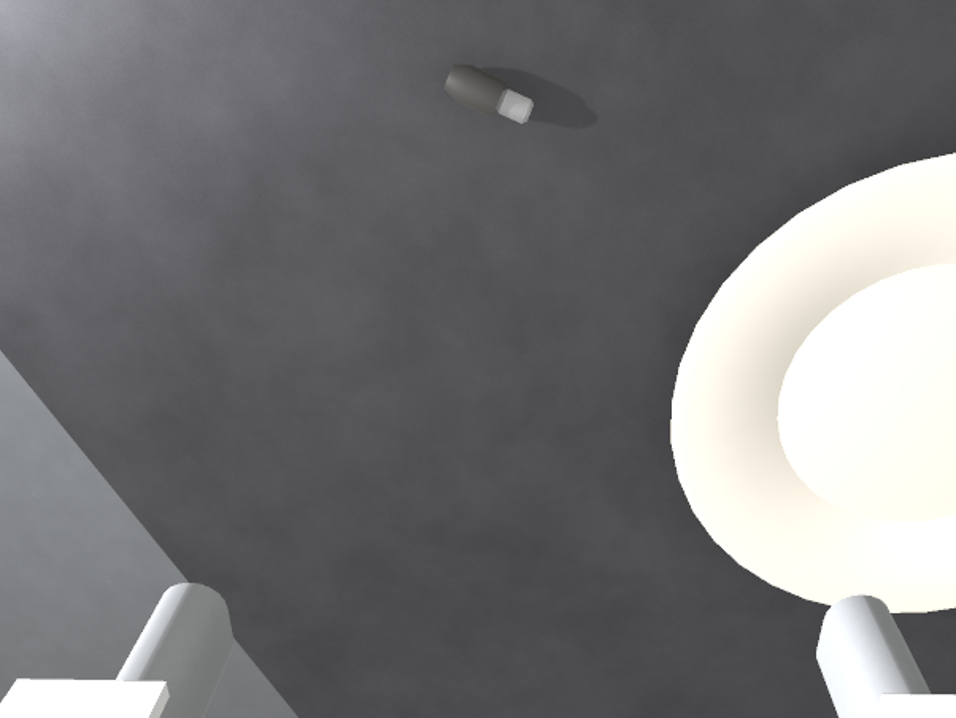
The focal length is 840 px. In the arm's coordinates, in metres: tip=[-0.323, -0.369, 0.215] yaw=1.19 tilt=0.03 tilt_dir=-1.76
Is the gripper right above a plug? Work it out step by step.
Plug: pixel (486, 92)
Spot straight below the gripper: (555, 183)
Offset right in the picture ≈ -0.029 m
Offset up in the picture ≈ 0.041 m
Picture right, in the arm's axes = (cos(yaw), sin(yaw)) = (cos(1.19), sin(1.19)) = (0.372, 0.928)
Picture up, in the arm's axes = (-sin(yaw), cos(yaw)) = (-0.928, 0.372)
Move = offset right × picture right + offset up × picture up = -0.029 × (0.372, 0.928) + 0.041 × (-0.928, 0.372) = (-0.049, -0.012) m
Target = tip + move = (-0.323, -0.369) + (-0.049, -0.012) = (-0.372, -0.381) m
Length of the move = √((-0.049)² + (-0.012)²) = 0.050 m
Lined up (within 0.02 m)? 0.050 ≥ 0.02, so no
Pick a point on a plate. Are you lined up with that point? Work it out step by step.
Plate: pixel (947, 382)
Spot straight below the gripper: (555, 183)
Offset right in the picture ≈ 0.195 m
Offset up in the picture ≈ -0.093 m
Picture right, in the arm's axes = (cos(yaw), sin(yaw)) = (cos(1.19), sin(1.19)) = (0.372, 0.928)
Picture up, in the arm's axes = (-sin(yaw), cos(yaw)) = (-0.928, 0.372)
Move = offset right × picture right + offset up × picture up = 0.195 × (0.372, 0.928) + (-0.093) × (-0.928, 0.372) = (0.159, 0.146) m
Target = tip + move = (-0.323, -0.369) + (0.159, 0.146) = (-0.164, -0.223) m
Length of the move = √(0.159² + 0.146²) = 0.216 m
Lined up (within 0.02 m)? 0.216 ≥ 0.02, so no
